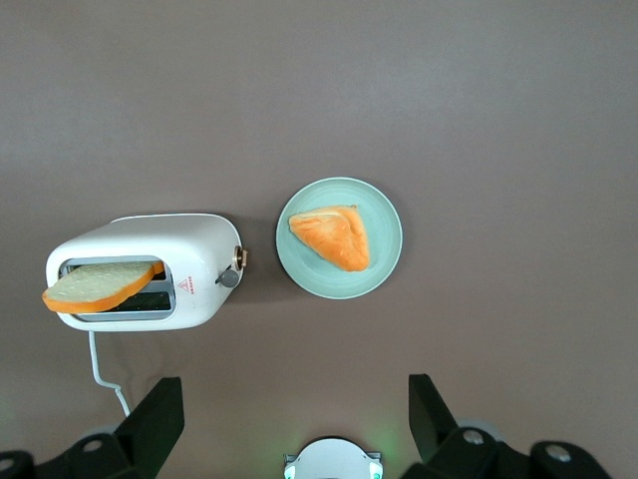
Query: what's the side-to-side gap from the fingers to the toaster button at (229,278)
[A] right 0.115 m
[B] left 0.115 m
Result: B
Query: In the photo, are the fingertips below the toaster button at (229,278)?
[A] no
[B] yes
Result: B
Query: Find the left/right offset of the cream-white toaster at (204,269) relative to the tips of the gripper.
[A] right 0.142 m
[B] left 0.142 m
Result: B
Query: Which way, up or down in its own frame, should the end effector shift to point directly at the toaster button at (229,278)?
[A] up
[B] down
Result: B
